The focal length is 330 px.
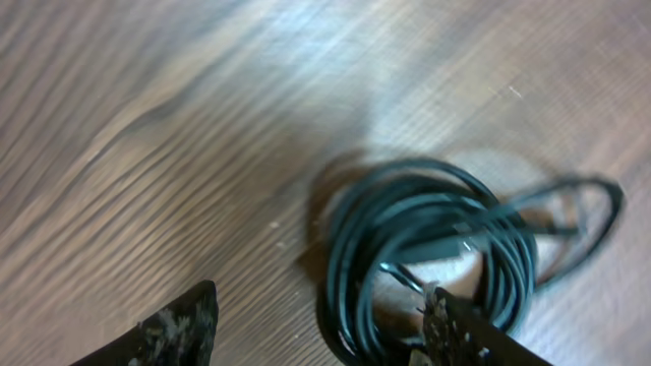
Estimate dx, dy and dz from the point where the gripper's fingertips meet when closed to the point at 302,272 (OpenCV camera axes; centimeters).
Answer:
(-1.1, 1.1, 7.1)

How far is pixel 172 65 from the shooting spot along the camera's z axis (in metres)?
0.14

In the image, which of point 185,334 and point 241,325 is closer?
point 185,334

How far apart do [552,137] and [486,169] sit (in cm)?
3.5

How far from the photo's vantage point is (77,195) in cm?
15.3

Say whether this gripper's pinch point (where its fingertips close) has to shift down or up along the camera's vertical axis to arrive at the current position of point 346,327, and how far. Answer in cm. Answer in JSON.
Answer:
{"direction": "down", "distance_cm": 3.3}

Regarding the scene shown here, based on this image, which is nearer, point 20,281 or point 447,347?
point 447,347

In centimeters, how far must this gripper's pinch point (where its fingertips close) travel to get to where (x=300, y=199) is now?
7.0

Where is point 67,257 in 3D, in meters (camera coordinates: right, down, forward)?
(-0.126, 0.036, 0.159)

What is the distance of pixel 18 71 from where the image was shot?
0.14 metres

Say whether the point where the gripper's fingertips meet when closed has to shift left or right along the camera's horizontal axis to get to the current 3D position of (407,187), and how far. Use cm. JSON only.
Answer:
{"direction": "right", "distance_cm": 3.9}

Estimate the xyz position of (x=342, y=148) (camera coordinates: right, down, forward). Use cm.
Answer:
(0.7, -1.6, 15.5)

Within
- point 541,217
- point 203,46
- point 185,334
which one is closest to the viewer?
point 185,334

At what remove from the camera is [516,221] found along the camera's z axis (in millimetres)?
159

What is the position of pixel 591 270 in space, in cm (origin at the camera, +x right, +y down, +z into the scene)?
(14.1, 4.6, 17.4)

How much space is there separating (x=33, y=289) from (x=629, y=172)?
0.30 m

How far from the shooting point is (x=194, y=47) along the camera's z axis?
14.3 centimetres

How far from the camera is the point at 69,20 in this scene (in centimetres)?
13.9

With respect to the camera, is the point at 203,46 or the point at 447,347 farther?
the point at 203,46

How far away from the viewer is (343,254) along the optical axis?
15.1 cm

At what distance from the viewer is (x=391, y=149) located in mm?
156

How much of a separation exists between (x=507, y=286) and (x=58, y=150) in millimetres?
222

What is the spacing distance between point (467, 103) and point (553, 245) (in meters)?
0.09

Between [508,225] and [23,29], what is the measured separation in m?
0.23

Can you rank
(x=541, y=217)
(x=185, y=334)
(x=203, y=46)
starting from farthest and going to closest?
(x=541, y=217)
(x=203, y=46)
(x=185, y=334)

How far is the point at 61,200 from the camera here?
0.15 meters

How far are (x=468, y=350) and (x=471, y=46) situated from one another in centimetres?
13.0
